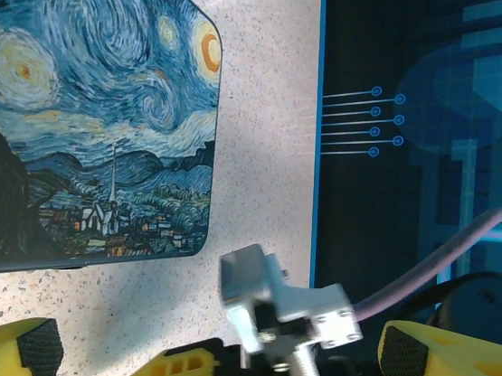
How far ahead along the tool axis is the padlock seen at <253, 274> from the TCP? 0.066 metres
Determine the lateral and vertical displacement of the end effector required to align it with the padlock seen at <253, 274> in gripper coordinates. right 0.017 metres; down 0.029 metres
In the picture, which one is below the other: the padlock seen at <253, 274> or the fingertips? the fingertips
